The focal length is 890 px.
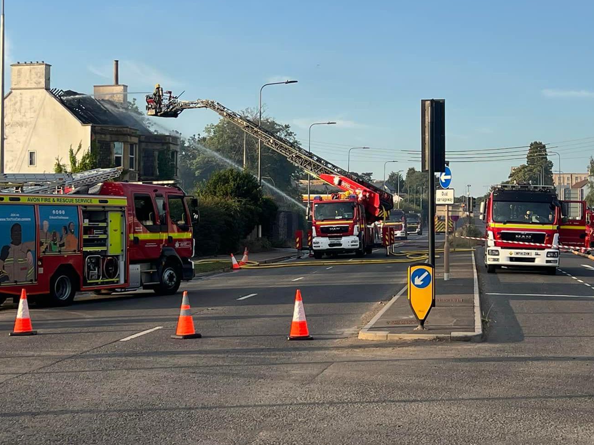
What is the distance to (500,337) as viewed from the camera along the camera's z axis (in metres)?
13.9

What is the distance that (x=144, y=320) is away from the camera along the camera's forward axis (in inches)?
650

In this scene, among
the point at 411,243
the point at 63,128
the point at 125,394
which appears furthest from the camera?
the point at 411,243

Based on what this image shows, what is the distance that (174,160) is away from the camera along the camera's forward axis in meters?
59.4

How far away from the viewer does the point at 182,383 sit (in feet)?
32.7

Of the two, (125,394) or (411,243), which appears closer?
(125,394)

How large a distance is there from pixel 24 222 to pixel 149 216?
456 cm

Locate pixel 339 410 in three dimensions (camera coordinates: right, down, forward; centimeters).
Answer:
(40, 178, 842)

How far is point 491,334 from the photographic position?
14213mm

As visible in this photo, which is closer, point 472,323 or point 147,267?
point 472,323

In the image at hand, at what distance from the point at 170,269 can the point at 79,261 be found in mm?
3652

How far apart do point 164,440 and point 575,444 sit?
3315 mm

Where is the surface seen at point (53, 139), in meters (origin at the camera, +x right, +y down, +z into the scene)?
(-14.92, -5.09, 55.28)

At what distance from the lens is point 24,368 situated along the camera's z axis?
11.1 metres

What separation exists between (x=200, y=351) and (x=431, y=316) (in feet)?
16.4

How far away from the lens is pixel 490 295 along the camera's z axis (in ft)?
70.6

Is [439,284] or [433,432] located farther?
[439,284]

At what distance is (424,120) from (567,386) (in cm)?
739

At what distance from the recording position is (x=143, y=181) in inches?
2207

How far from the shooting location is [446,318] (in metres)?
15.6

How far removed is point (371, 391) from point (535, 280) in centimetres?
1885

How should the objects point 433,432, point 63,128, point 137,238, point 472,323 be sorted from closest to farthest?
point 433,432
point 472,323
point 137,238
point 63,128

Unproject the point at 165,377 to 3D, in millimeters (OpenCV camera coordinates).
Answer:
(-1522, 1799, 10358)
